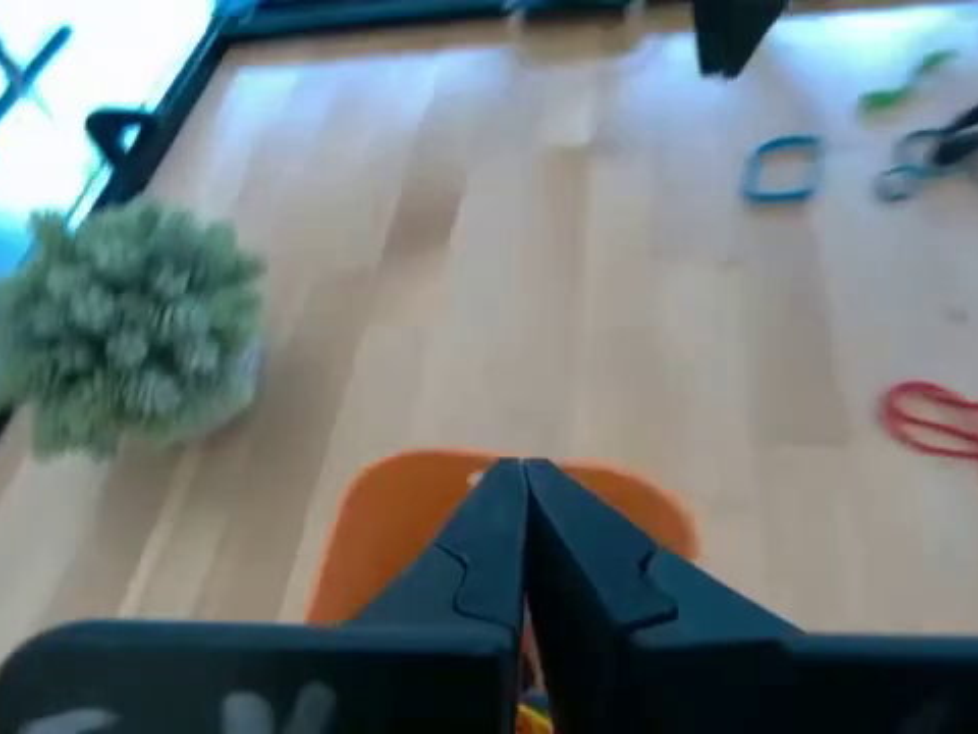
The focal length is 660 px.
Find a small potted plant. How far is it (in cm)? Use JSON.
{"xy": [119, 337], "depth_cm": 31.1}
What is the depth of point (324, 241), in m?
0.493
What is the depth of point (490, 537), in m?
0.076
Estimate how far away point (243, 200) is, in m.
0.541
